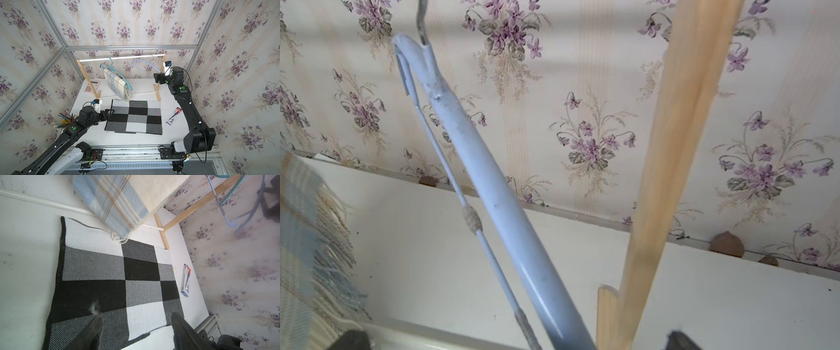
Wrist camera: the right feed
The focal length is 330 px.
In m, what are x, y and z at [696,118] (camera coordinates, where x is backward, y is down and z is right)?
(-0.123, -0.019, 0.045)

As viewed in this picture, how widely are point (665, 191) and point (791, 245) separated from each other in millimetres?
488

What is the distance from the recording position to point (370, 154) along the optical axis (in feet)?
2.148

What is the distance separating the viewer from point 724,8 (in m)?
0.098

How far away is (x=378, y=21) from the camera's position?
45.5 cm

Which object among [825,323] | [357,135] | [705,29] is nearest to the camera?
[705,29]

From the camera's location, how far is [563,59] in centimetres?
43.3

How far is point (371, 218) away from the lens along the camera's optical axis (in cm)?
56.2

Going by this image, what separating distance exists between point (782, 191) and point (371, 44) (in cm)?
62.8

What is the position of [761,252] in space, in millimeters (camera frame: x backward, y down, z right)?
(-559, 108, 294)

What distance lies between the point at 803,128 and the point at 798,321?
22.3 centimetres

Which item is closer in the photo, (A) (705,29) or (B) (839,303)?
(A) (705,29)

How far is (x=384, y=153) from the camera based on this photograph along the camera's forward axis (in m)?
0.642

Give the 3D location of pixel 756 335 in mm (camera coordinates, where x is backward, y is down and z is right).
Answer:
(-456, 182, 232)

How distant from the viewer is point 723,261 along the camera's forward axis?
0.523 m

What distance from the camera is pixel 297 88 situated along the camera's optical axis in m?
0.591

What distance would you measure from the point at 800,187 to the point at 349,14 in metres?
0.674

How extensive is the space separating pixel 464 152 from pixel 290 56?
67.3 centimetres

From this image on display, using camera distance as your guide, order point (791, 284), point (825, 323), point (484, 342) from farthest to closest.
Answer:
point (791, 284)
point (825, 323)
point (484, 342)

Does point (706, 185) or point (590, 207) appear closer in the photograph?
point (706, 185)

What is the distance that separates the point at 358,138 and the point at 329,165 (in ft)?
0.331

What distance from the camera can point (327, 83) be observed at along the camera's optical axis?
0.563 m

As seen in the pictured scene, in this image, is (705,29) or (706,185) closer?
(705,29)
